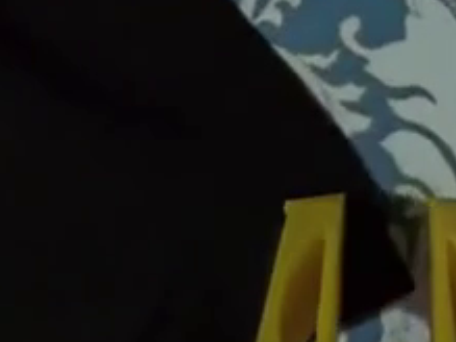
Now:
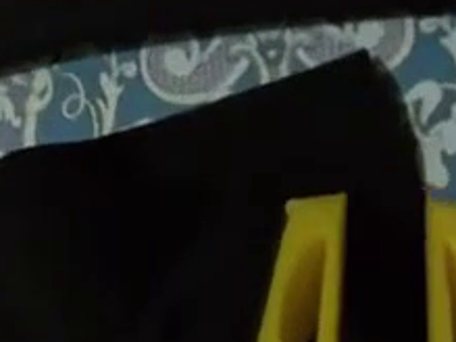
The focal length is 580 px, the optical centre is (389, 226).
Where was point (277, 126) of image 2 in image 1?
out of view
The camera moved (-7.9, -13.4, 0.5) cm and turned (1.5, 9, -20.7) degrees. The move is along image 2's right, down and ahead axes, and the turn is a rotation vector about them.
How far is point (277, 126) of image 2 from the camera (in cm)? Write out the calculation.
Match in image 1: out of view, so can't triangulate
Depth by eye ~ 21.7 cm
